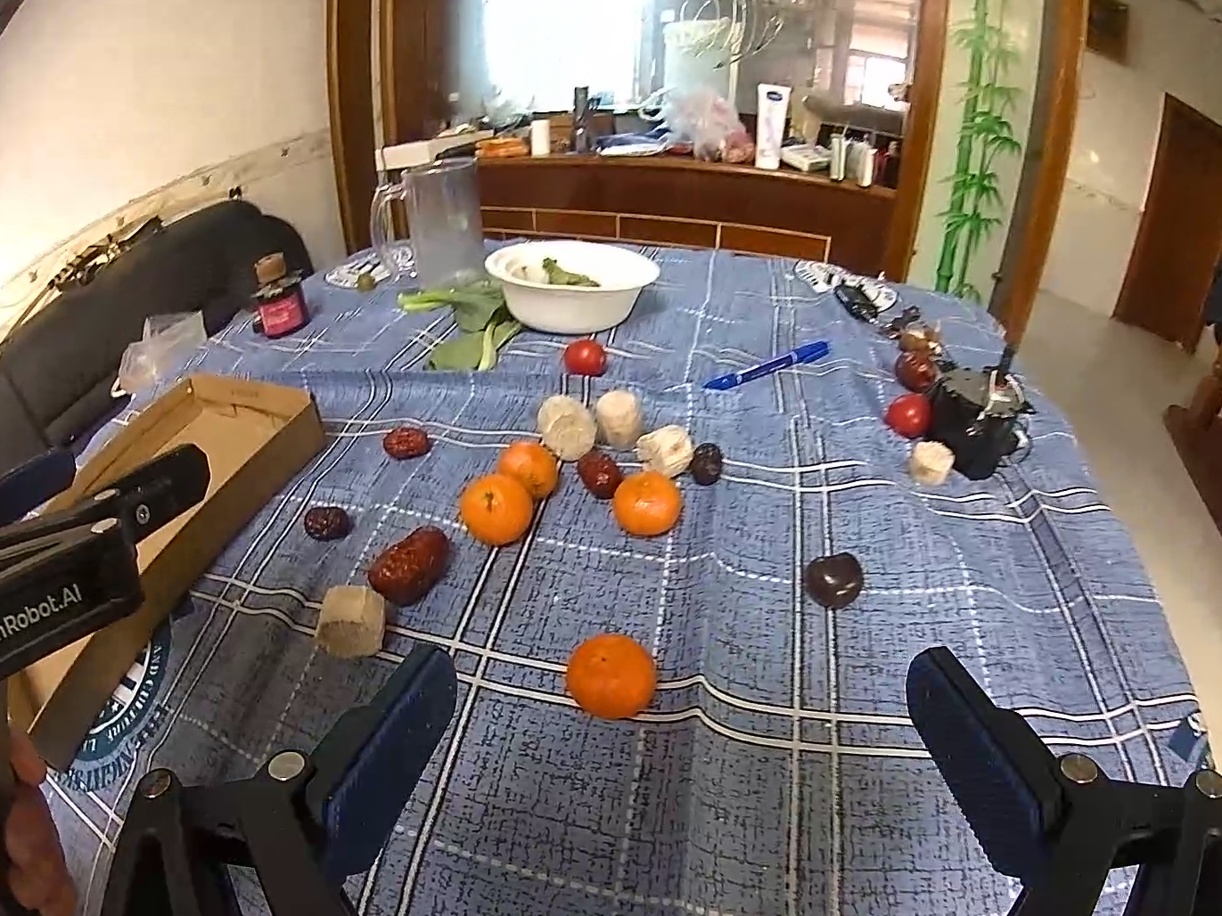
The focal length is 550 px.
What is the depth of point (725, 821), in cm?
16.8
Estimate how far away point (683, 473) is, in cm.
31.8
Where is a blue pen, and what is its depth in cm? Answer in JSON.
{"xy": [810, 351], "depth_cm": 43.8}
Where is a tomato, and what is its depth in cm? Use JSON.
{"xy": [587, 359], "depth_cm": 38.8}
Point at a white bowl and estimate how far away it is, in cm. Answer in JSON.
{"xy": [622, 271], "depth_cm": 48.3}
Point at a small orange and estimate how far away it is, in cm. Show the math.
Location: (611, 677)
Edges: (566, 676), (656, 676)
Apparent span = 656 - 566 = 90 px
Real span: about 3.3 cm
Depth = focal length * real span / apparent span = 550 * 3.3 / 90 = 20.2 cm
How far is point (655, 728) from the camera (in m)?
0.197
